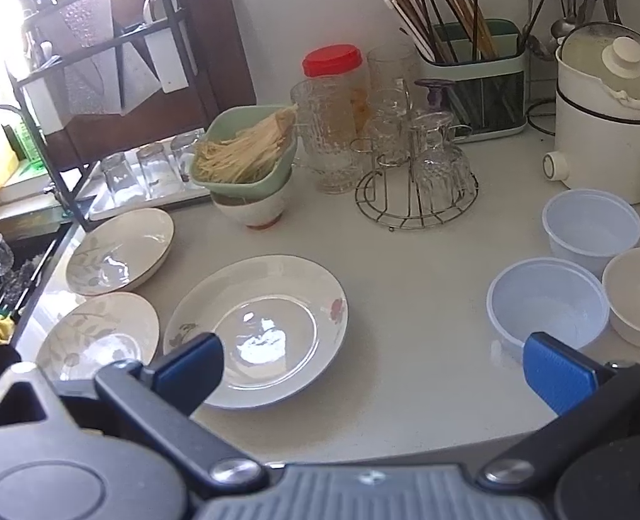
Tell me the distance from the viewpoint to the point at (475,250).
Around 524mm.
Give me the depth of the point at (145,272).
It's about 576mm away.
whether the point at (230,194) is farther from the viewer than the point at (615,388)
yep
